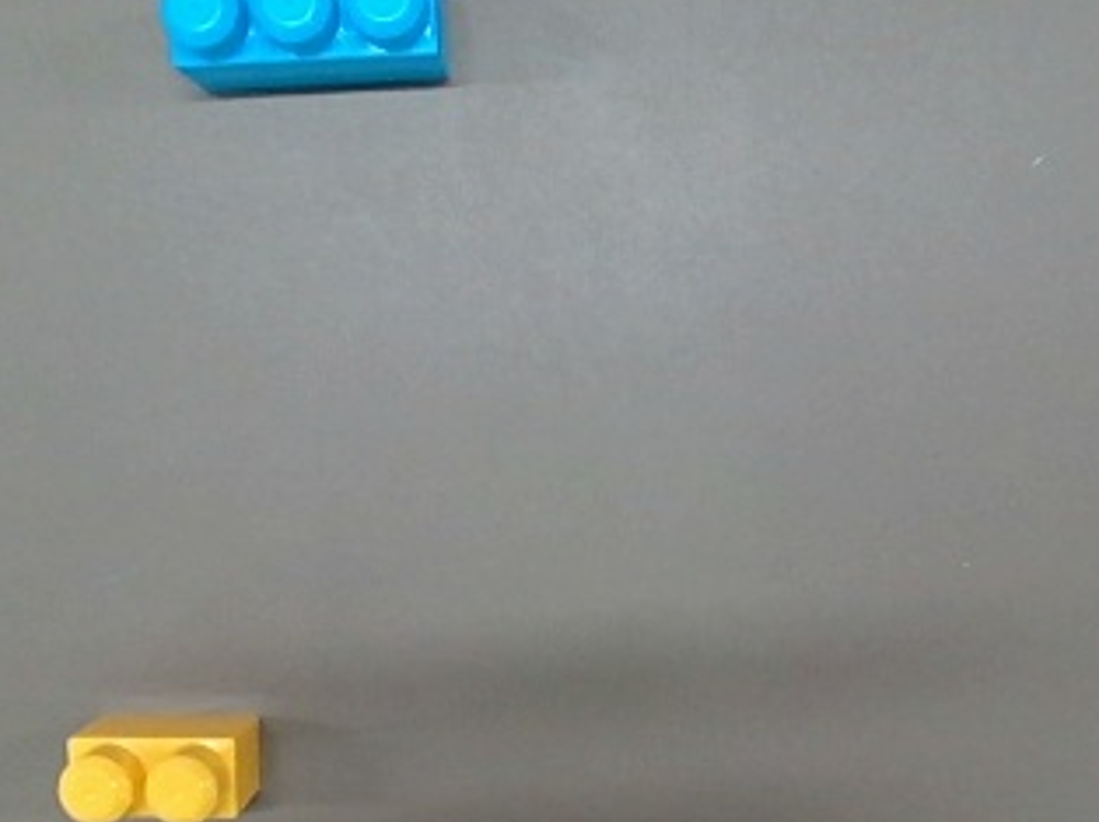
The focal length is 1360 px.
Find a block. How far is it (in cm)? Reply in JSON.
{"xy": [278, 29], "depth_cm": 46.1}
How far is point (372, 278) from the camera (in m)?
0.523
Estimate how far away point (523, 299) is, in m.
0.524
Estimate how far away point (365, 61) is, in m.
0.482
